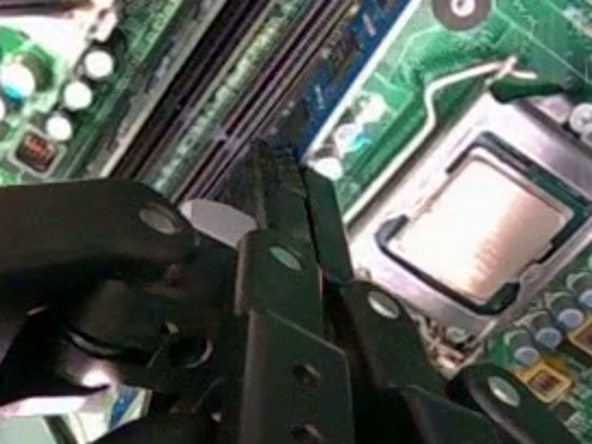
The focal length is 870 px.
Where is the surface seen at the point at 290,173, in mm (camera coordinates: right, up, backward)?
(-1, 9, -165)

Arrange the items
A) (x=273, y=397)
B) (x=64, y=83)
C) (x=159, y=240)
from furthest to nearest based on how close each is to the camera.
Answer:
1. (x=64, y=83)
2. (x=159, y=240)
3. (x=273, y=397)

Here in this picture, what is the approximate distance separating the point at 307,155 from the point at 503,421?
0.276 feet

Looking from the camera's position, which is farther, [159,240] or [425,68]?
[425,68]

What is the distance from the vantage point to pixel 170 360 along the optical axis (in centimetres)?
11.2

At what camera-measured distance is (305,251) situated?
5.18 inches

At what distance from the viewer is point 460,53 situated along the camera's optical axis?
192 millimetres

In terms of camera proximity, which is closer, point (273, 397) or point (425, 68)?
point (273, 397)

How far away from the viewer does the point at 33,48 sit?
182 mm

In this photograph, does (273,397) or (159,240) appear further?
(159,240)

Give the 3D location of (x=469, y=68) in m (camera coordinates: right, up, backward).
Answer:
(0.037, 0.033, -0.192)

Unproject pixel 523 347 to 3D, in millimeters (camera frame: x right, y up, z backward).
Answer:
(57, -32, -225)

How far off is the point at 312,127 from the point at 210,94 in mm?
24

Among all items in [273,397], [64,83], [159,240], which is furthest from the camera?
[64,83]

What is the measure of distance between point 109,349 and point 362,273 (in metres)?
0.11

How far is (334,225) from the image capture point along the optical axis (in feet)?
0.50

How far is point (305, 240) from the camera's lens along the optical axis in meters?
0.14

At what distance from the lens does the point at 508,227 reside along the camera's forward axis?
8.15 inches

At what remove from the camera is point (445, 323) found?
0.22 m

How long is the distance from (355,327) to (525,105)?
0.300ft

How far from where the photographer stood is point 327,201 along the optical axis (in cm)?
16.0

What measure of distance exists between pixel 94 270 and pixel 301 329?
2.7cm

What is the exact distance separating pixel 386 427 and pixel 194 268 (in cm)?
3.7
